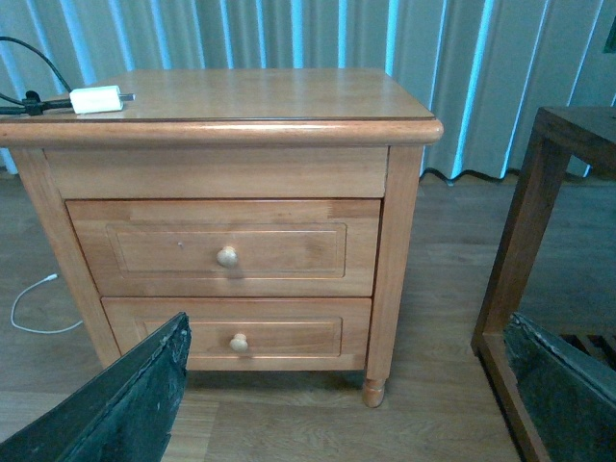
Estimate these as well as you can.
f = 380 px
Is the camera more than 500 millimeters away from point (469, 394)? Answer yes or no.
yes

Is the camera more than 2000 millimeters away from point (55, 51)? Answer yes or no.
no

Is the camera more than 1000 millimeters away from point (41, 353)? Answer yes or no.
no

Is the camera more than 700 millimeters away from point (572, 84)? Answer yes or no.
yes

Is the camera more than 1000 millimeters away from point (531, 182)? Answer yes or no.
no

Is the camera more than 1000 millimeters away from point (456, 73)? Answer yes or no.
yes

